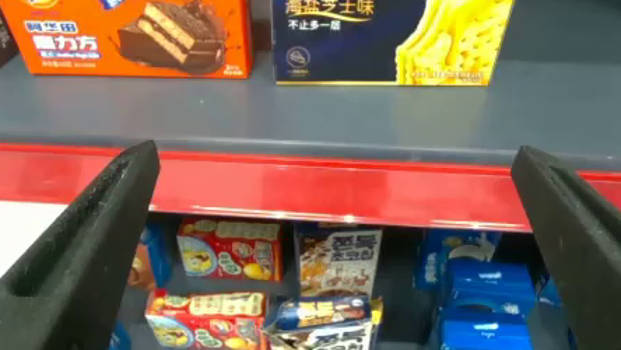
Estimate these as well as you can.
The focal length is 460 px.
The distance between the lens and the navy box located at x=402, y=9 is 30.9 centimetres.
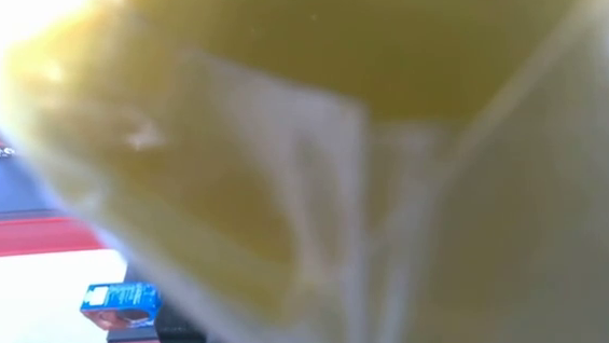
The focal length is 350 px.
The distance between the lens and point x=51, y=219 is 34.5 centimetres.
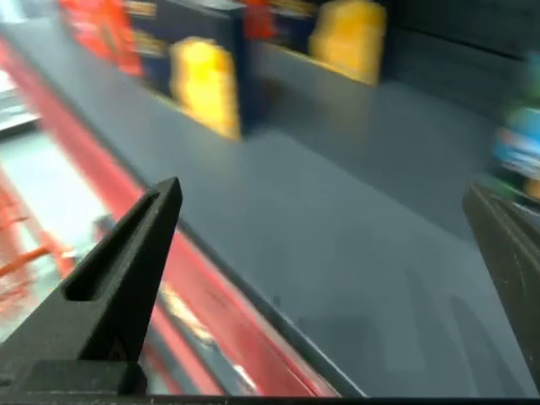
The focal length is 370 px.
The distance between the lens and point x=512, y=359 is 19.5 centimetres.
